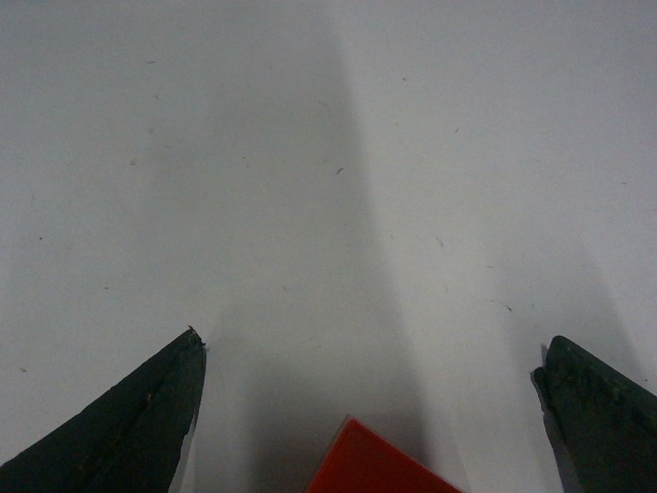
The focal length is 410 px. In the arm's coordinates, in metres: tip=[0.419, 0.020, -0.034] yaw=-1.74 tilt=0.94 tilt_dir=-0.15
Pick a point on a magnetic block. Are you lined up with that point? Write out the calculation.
Magnetic block: at (378, 462)
Where the gripper would land if lowered straight down: (372, 350)
Gap right in the picture ≈ 0.000 m
Gap up in the picture ≈ -0.024 m
Picture right, in the arm's axes = (cos(yaw), sin(yaw)) = (cos(-1.74), sin(-1.74)) = (-0.168, -0.986)
Picture up, in the arm's axes = (-sin(yaw), cos(yaw)) = (0.986, -0.168)
Move = gap right × picture right + gap up × picture up = 0.000 × (-0.168, -0.986) + (-0.024) × (0.986, -0.168) = (-0.024, 0.004) m
Goal = tip + move = (0.419, 0.020) + (-0.024, 0.004) = (0.395, 0.024) m
Length of the move = √((-0.024)² + 0.004²) = 0.024 m
Lined up (within 0.02 m)? 0.024 ≥ 0.02, so no
